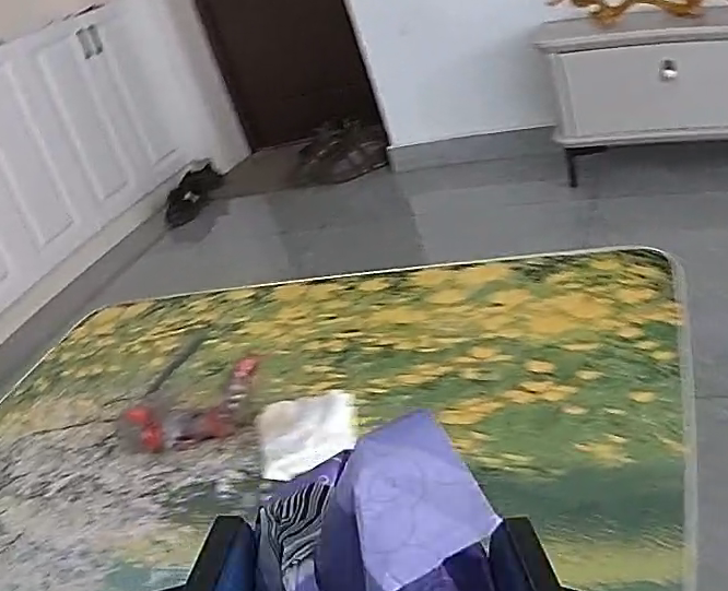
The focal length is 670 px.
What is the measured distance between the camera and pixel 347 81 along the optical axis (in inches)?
110.27

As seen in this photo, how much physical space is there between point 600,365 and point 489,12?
1.75 m

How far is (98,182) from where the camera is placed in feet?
8.31

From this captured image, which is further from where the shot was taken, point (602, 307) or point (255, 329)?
point (255, 329)

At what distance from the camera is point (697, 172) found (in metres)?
1.65

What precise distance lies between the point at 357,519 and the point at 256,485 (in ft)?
0.96

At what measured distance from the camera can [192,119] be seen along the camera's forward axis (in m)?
2.95

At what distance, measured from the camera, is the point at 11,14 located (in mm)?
2371

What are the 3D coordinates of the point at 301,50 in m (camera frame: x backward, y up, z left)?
(-2.805, 1.074, 0.273)

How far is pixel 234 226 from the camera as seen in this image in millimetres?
2323

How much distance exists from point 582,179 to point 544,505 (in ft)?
5.39

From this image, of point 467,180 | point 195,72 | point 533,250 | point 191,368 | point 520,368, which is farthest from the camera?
point 195,72

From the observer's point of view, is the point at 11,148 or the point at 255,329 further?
the point at 11,148

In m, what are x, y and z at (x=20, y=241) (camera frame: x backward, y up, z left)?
(-2.180, 0.215, 1.221)

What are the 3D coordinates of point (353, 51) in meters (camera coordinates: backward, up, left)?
(-2.708, 1.028, 0.045)

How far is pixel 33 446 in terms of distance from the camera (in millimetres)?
502

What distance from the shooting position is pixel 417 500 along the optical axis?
0.11 m

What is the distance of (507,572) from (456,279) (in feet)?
1.43

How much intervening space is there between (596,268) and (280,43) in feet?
8.68

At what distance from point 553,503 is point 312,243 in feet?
5.54

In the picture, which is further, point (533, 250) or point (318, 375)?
point (533, 250)

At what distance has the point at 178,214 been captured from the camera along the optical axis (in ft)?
8.35

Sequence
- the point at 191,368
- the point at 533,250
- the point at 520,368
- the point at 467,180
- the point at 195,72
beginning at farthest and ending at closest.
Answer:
1. the point at 195,72
2. the point at 467,180
3. the point at 533,250
4. the point at 191,368
5. the point at 520,368
